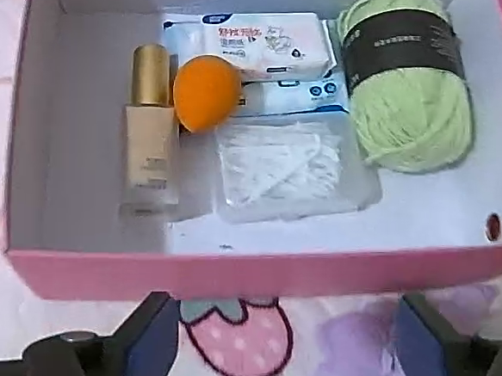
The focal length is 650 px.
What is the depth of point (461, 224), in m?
0.42
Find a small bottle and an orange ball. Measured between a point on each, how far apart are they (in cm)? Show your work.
Small bottle: at (151, 128), depth ≈ 36.3 cm
Orange ball: at (209, 82), depth ≈ 35.9 cm
Difference across the image ≈ 4.2 cm
Depth difference = 36.3 - 35.9 = 0.4 cm
Total distance = √(difference across the image² + depth difference²) = √(4.2² + 0.4²) = 4.2 cm
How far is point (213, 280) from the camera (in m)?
0.32
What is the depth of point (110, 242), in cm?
36.3
